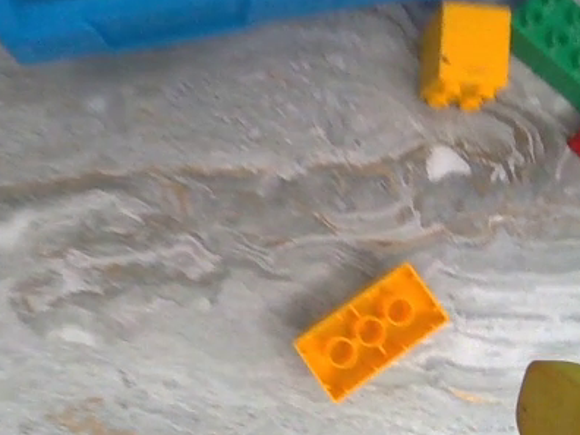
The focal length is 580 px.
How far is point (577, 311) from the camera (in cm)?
27.6
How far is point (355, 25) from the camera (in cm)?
30.1
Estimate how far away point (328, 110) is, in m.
0.294
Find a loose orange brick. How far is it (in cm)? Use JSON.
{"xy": [371, 330], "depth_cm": 25.9}
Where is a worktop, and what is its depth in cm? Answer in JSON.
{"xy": [113, 254], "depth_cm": 28.5}
